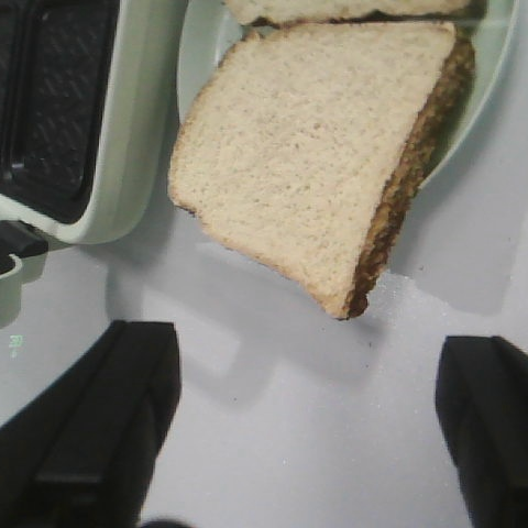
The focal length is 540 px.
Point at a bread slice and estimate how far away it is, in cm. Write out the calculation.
Position in the image: (306, 142)
Endpoints: (255, 257), (364, 23)
Span in pixels = sqrt((364 - 255)^2 + (257 - 23)^2) = 258 px
True span ≈ 10.5 cm
Depth = focal length * true span / span in pixels = 540 * 10.5 / 258 = 22.0 cm
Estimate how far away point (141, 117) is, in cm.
28.8
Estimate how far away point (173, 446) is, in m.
0.32
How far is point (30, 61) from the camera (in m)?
0.34
